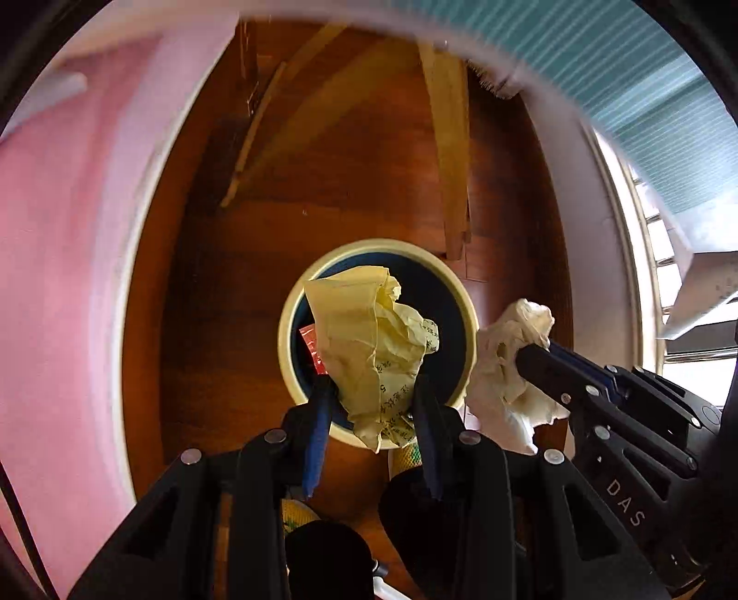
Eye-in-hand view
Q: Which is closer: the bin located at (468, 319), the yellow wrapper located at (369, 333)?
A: yellow wrapper
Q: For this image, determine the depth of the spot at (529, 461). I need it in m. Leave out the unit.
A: 0.065
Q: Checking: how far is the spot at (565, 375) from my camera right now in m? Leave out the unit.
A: 0.103
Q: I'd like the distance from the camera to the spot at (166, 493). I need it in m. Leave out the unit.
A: 0.048
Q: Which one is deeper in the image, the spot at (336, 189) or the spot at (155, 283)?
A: spot at (336, 189)
